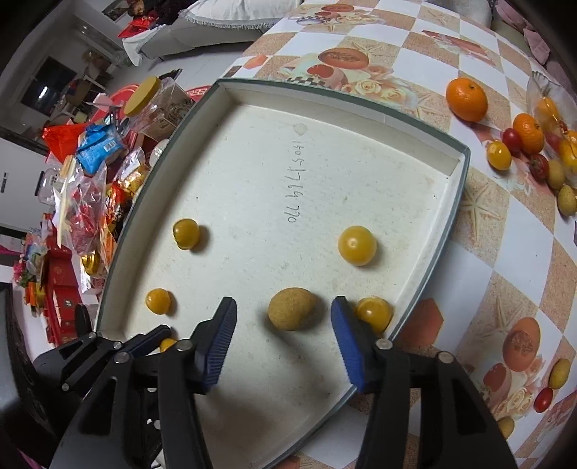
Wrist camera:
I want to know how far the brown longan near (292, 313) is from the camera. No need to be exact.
Roughly 4 in.

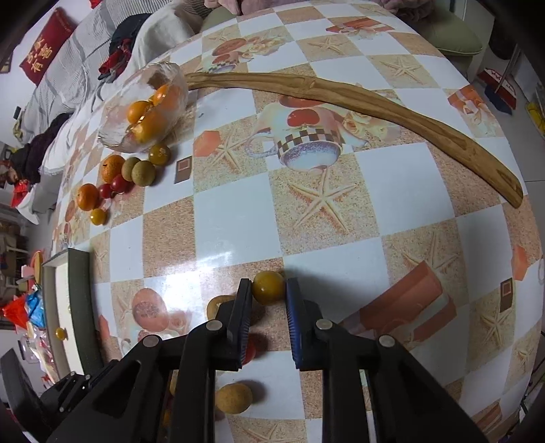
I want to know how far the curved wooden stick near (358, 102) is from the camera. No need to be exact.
Roughly 5 in.

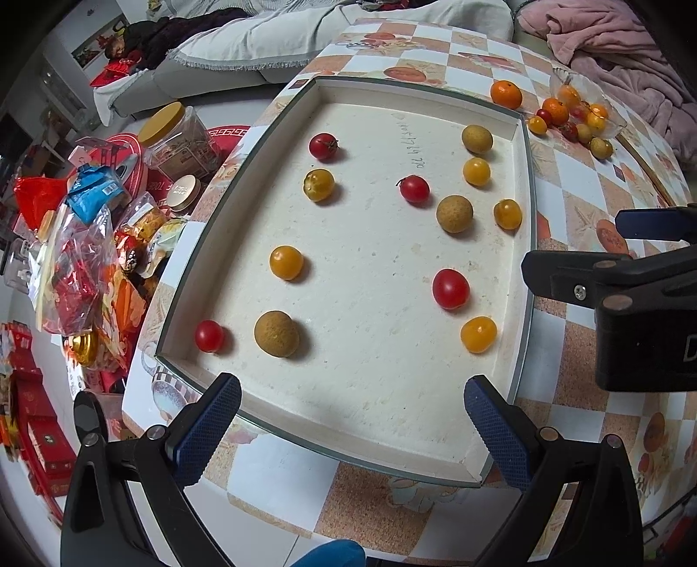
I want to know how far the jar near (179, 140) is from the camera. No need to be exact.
Roughly 13 in.

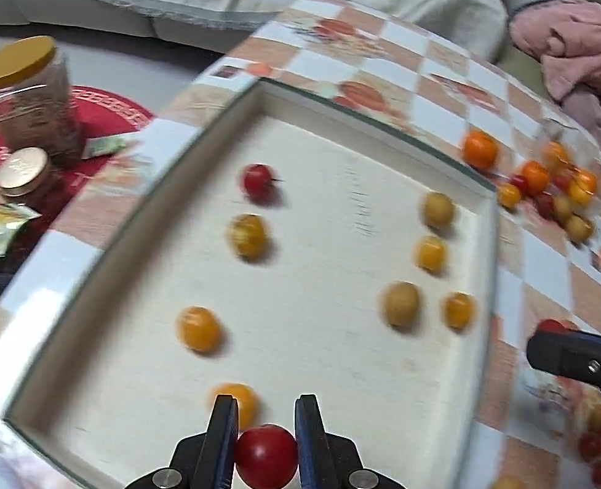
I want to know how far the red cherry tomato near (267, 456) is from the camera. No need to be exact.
Roughly 4 in.

